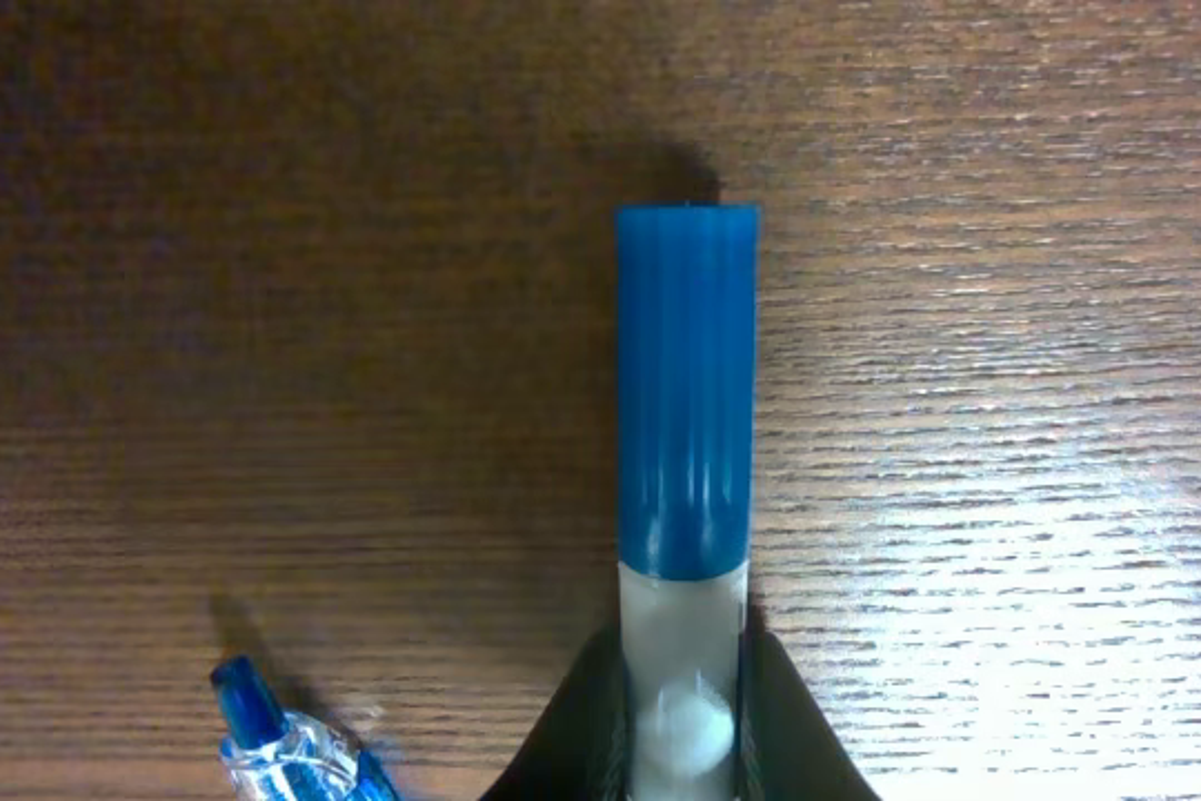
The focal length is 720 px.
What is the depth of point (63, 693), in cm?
10.0
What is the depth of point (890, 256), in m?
0.08
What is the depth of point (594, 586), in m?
0.09
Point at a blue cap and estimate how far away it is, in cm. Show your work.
Pixel: (686, 243)
Opposite edges: (687, 205), (687, 579)
Span in pixels = 579 - 205 = 374 px
Real span: about 3.8 cm
Depth = focal length * real span / span in pixels = 720 * 3.8 / 374 = 7.3 cm
